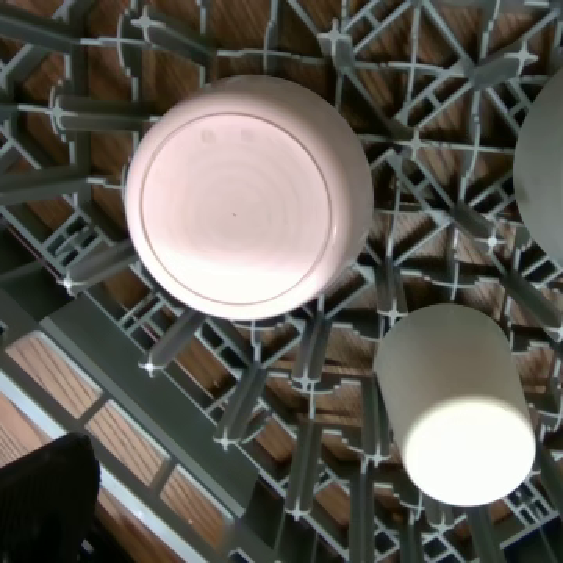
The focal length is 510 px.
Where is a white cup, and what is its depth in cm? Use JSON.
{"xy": [451, 385], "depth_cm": 21.6}
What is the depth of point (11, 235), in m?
0.302
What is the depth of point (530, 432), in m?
0.215
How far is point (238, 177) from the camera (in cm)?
20.6
